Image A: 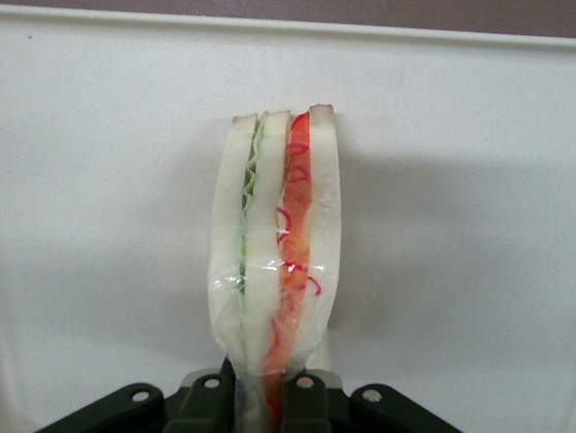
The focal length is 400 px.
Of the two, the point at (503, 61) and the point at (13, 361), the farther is the point at (13, 361).
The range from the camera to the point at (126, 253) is 0.226m.
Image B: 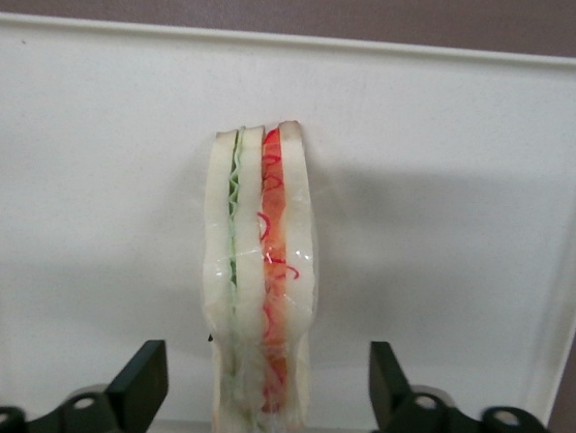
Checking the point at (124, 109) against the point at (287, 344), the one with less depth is the point at (287, 344).
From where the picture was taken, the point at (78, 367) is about 0.264m away.
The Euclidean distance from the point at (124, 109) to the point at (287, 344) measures 0.152m.
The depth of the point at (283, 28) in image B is 0.207m.
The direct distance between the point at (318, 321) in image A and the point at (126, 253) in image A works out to 0.137m.
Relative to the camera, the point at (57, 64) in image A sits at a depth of 0.198m.
